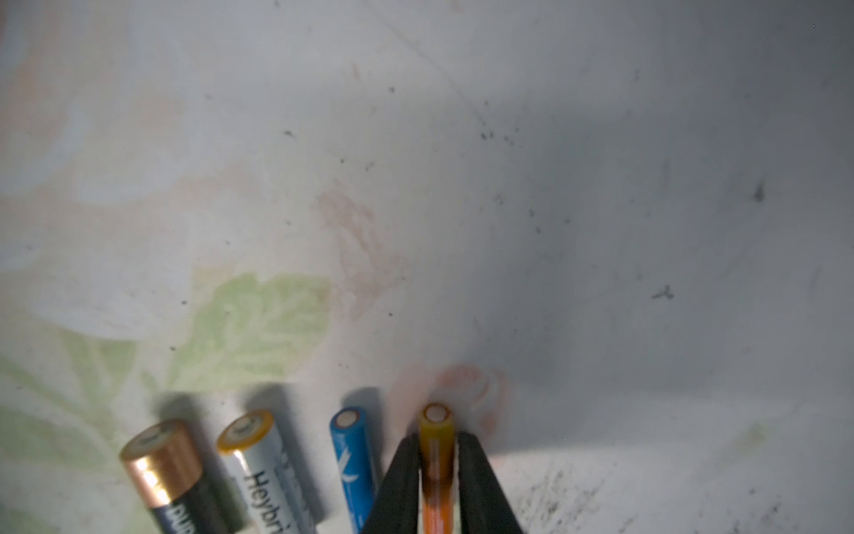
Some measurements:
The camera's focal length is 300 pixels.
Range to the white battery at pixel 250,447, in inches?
roughly 3.1 in
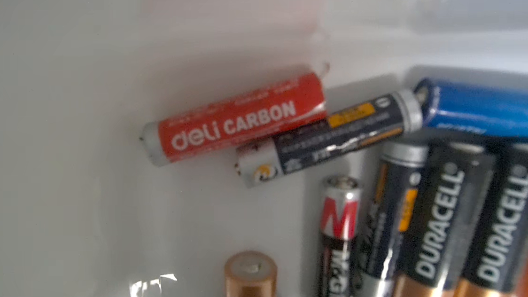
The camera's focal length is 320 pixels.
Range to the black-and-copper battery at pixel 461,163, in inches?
roughly 2.8 in
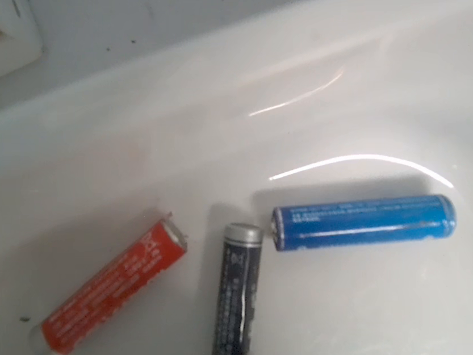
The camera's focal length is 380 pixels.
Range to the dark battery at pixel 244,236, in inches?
roughly 3.6 in
